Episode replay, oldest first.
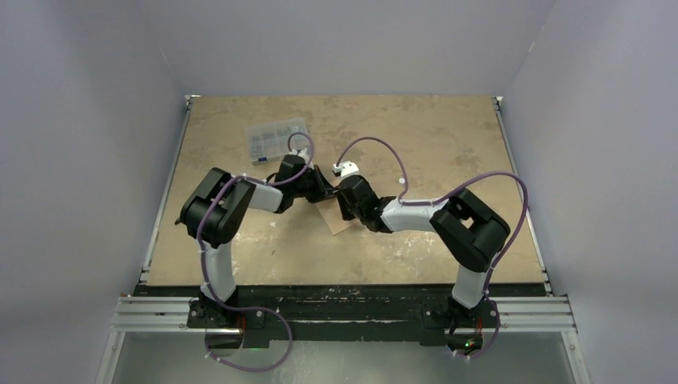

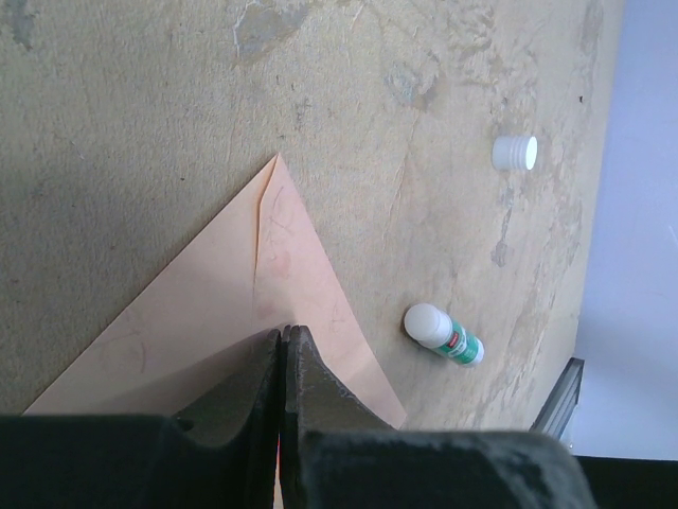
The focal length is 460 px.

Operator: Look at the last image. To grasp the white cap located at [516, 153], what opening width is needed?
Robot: 25 millimeters
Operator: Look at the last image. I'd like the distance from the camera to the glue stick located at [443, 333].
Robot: 216 millimeters
